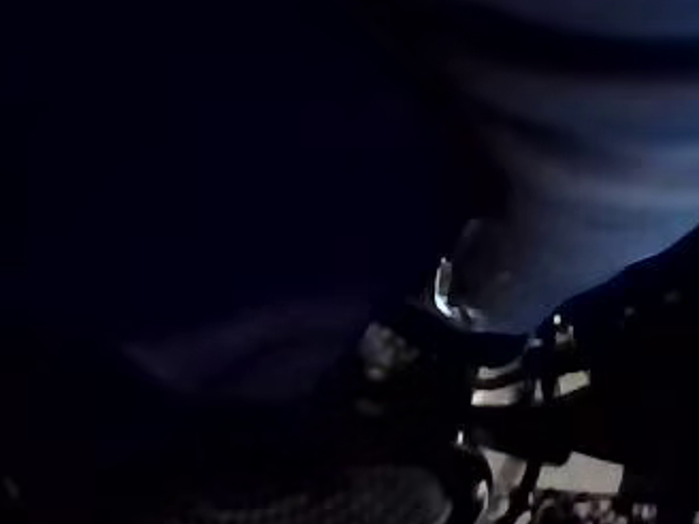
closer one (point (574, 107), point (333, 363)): point (574, 107)
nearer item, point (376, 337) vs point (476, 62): point (476, 62)
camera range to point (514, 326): 118mm
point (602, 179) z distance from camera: 77mm
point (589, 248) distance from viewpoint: 90mm
